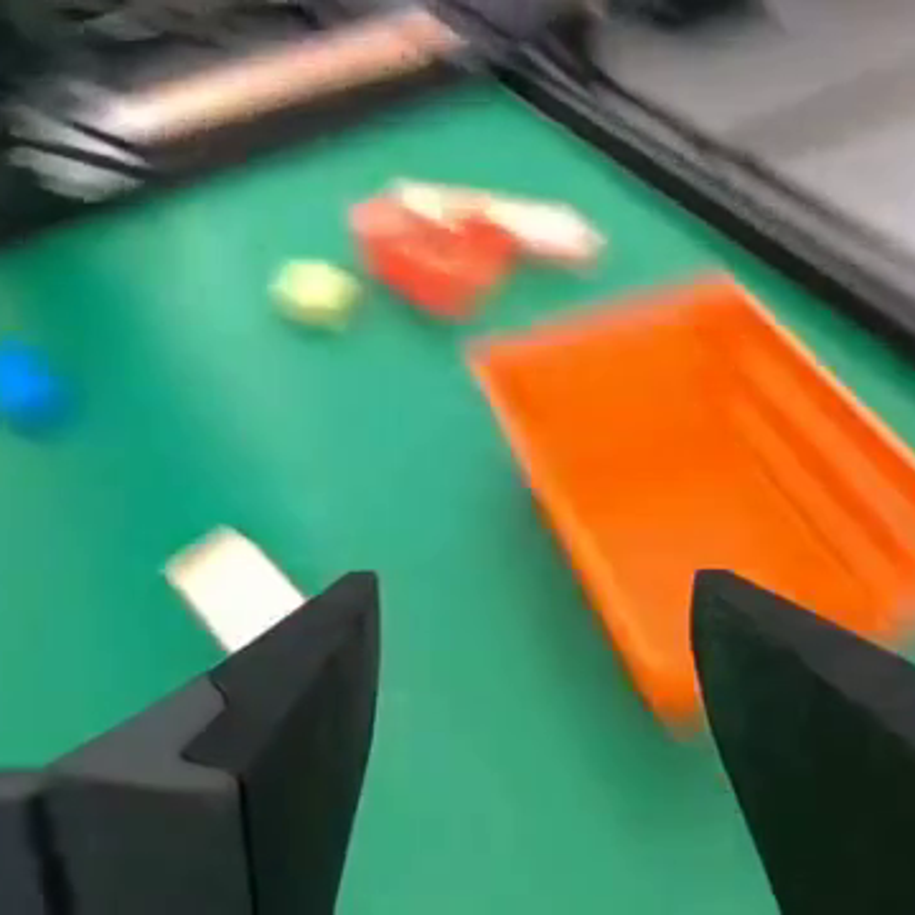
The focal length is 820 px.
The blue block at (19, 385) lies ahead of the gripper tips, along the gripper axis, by 29 cm.
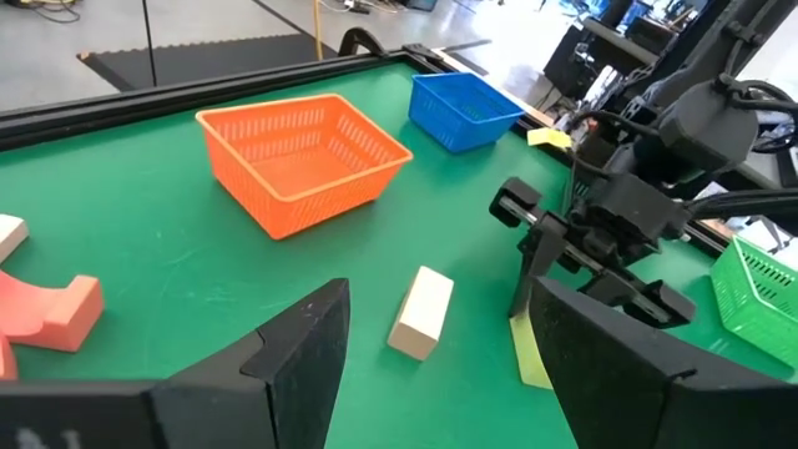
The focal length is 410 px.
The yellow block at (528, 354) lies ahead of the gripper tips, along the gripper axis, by 18 cm.
